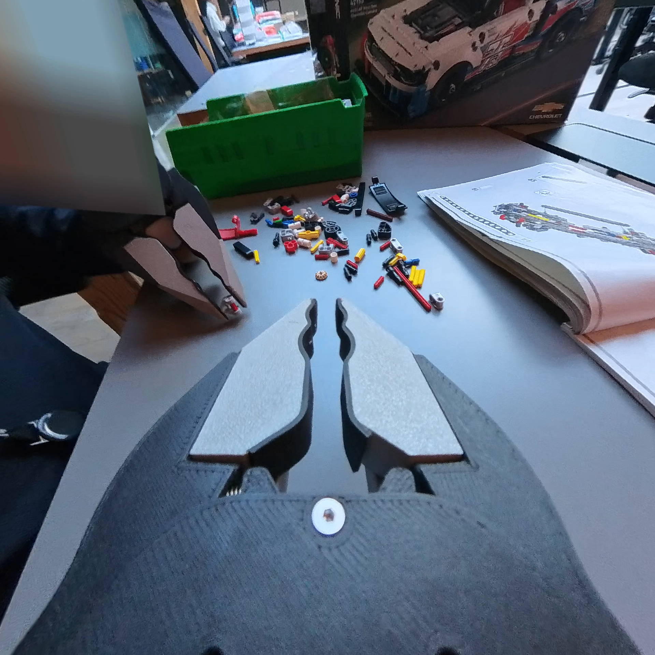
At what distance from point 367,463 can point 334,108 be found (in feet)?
1.435

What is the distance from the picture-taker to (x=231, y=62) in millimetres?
2560

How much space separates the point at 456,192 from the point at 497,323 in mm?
223

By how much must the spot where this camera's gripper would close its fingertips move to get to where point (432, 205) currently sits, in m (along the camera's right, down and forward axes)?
(0.131, -0.138, 0.190)

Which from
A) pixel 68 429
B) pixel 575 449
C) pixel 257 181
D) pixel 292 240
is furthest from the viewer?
pixel 257 181

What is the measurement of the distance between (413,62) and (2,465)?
73.8 cm

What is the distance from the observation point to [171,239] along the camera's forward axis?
0.867 ft

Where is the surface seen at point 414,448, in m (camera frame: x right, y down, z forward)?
(0.021, 0.029, 0.066)

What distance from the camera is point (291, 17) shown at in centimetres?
315.6

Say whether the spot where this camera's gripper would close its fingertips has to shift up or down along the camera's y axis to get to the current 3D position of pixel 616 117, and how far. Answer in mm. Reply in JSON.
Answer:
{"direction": "up", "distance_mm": 333}

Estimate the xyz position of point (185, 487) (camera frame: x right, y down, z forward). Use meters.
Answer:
(-0.030, 0.034, 0.058)

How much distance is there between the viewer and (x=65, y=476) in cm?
18.2

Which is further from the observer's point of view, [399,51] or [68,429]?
[399,51]

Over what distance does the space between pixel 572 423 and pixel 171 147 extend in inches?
21.13

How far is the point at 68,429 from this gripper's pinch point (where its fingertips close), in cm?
23.1

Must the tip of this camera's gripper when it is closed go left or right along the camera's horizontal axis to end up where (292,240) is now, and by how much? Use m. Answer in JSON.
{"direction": "left", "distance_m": 0.043}

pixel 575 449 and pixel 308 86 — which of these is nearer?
pixel 575 449

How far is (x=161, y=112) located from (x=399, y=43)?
19.382ft

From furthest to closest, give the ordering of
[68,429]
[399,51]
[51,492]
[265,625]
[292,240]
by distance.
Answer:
[399,51], [292,240], [68,429], [51,492], [265,625]

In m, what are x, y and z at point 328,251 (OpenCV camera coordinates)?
(0.001, -0.084, 0.302)

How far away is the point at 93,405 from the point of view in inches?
8.56

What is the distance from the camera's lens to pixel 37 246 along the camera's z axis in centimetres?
32.2

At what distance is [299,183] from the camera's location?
44.6 cm

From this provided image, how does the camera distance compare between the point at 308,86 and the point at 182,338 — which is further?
the point at 308,86

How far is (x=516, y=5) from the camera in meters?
0.403

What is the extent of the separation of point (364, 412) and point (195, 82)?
1.282 m

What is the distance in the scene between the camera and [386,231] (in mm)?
314
